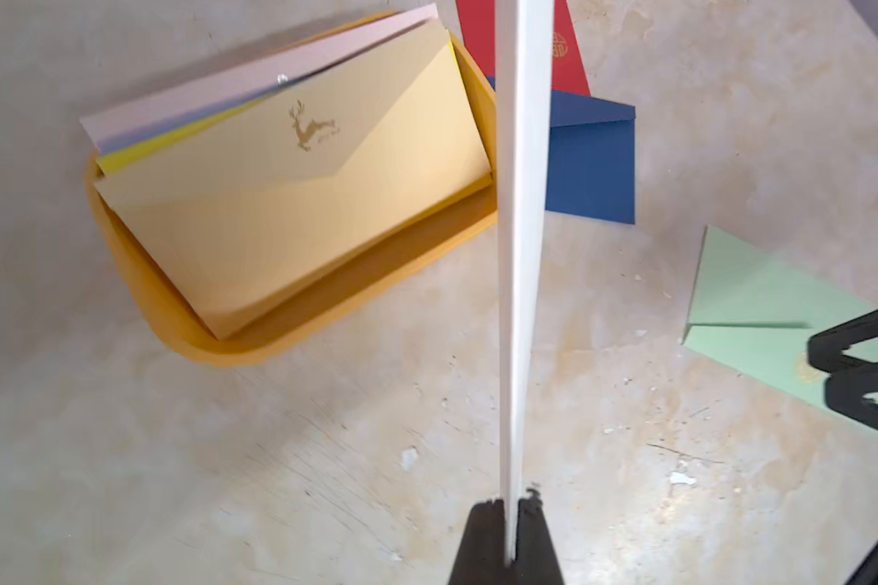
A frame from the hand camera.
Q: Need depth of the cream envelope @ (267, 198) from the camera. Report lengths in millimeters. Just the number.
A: 287
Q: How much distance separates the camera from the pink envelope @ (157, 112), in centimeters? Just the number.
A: 27.2
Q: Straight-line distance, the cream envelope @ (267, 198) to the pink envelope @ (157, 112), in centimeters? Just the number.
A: 7.2
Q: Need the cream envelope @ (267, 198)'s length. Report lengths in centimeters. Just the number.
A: 21.5
